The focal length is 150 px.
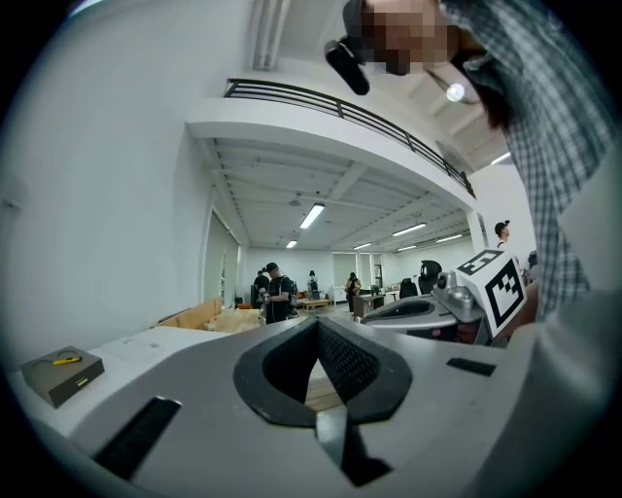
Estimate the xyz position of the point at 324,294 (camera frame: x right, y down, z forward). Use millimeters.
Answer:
(349, 1680, 5086)

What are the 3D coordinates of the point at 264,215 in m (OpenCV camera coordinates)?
(-1.209, -0.778, 3.444)

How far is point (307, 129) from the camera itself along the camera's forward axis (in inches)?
45.92

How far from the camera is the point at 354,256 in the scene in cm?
521.9

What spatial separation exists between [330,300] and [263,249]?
2937mm

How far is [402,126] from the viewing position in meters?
2.402

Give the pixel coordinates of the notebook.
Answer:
(60, 375)

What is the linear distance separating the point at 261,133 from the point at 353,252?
4.778 metres

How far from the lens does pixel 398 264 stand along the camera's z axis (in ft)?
15.981

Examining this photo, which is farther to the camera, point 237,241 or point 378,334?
point 237,241

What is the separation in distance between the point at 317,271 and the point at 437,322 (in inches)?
202.71

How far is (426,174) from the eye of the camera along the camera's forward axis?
1740 mm

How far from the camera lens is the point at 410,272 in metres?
4.645

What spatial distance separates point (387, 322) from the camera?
0.150 meters

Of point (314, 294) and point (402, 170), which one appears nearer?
point (402, 170)

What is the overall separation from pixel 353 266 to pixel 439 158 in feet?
13.691

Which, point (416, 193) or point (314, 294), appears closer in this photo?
point (416, 193)

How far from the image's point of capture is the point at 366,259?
16.424 feet
